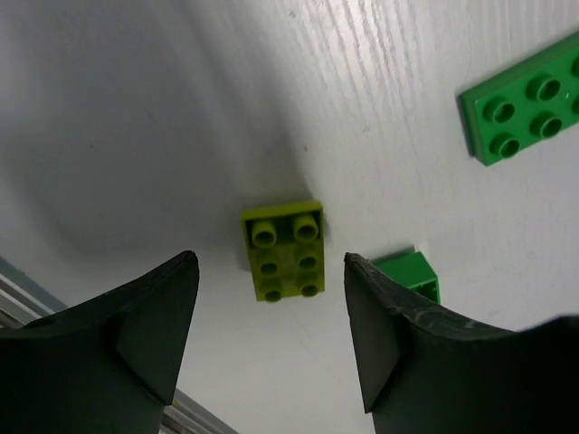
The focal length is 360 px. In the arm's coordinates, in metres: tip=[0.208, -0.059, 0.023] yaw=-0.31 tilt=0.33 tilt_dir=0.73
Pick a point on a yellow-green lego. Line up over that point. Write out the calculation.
Yellow-green lego: at (282, 234)
Going straight down, the gripper lands at: (269, 260)
Offset right in the picture ~ 0.005 m
Offset up in the picture ~ 0.015 m
Picture right, in the arm's axes = (cos(yaw), sin(yaw)) = (cos(-0.31), sin(-0.31)) = (0.952, -0.305)
Picture up, in the arm's axes = (-sin(yaw), cos(yaw)) = (0.305, 0.952)
Move = offset right * picture right + offset up * picture up = 0.005 * (0.952, -0.305) + 0.015 * (0.305, 0.952) = (0.009, 0.013) m
Target = tip + move = (0.208, -0.059) + (0.009, 0.013) = (0.217, -0.046) m
Length of the move = sqrt(0.009**2 + 0.013**2) = 0.016 m
Lined up before the move (within 0.02 m)? 0.016 < 0.02, so yes
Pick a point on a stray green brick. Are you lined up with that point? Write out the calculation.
Stray green brick: at (411, 270)
Going straight down, the gripper lands at: (269, 260)
Offset right in the picture ~ 0.066 m
Offset up in the picture ~ -0.017 m
Picture right, in the arm's axes = (cos(yaw), sin(yaw)) = (cos(-0.31), sin(-0.31)) = (0.952, -0.305)
Picture up, in the arm's axes = (-sin(yaw), cos(yaw)) = (0.305, 0.952)
Move = offset right * picture right + offset up * picture up = 0.066 * (0.952, -0.305) + (-0.017) * (0.305, 0.952) = (0.058, -0.036) m
Target = tip + move = (0.208, -0.059) + (0.058, -0.036) = (0.266, -0.095) m
Length of the move = sqrt(0.058**2 + (-0.036)**2) = 0.068 m
Lined up (within 0.02 m)? 0.068 >= 0.02, so no
